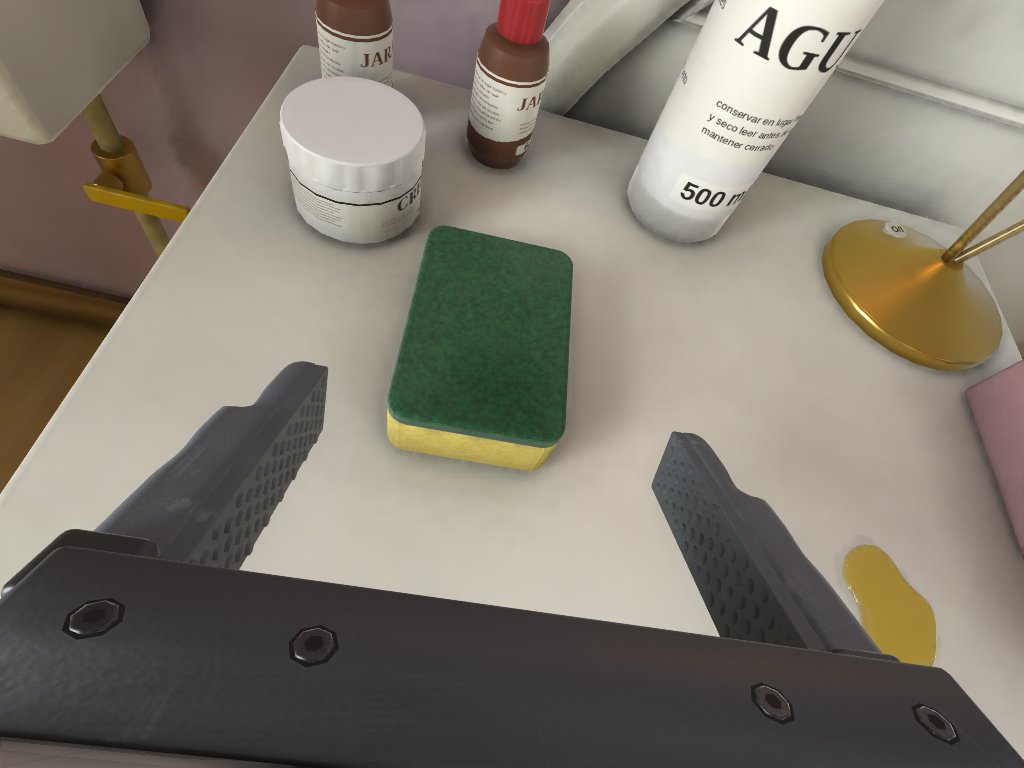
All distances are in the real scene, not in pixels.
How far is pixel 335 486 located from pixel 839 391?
0.25m

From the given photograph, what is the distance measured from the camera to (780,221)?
0.33 meters

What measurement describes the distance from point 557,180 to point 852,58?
18.6 cm

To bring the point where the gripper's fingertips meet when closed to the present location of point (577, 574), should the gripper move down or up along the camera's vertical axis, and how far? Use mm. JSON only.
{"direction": "down", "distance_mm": 58}

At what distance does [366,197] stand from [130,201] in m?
0.31

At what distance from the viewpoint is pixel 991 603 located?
229mm

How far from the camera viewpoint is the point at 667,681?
0.06 metres

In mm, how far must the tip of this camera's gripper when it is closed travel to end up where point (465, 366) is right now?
51

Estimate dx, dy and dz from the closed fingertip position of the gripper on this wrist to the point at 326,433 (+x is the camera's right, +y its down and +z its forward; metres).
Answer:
(-0.069, 0.006, 0.055)

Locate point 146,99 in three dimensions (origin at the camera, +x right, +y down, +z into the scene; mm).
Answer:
(-303, -236, 442)

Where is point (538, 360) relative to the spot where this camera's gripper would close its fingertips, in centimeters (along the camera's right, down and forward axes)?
(1.4, -2.2, 5.3)

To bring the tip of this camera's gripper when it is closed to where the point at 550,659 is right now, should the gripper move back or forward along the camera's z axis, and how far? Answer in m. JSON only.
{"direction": "back", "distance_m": 0.094}

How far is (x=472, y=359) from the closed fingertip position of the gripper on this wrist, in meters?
0.05

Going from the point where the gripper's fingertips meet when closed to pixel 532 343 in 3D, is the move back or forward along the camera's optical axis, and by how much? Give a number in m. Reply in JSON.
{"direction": "forward", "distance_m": 0.057}

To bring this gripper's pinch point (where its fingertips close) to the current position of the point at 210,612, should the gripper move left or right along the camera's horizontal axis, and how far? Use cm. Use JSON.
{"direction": "left", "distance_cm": 2.7}

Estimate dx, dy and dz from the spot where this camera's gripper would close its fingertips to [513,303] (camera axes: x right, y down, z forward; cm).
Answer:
(0.4, -4.6, 6.5)

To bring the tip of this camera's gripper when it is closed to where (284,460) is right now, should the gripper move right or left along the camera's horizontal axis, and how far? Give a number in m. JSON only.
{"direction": "left", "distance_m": 0.045}

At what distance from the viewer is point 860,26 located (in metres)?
0.21

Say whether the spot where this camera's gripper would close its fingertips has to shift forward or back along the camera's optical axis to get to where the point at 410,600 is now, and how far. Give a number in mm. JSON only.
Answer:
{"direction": "back", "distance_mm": 90}

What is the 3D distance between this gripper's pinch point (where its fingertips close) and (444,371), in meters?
0.05
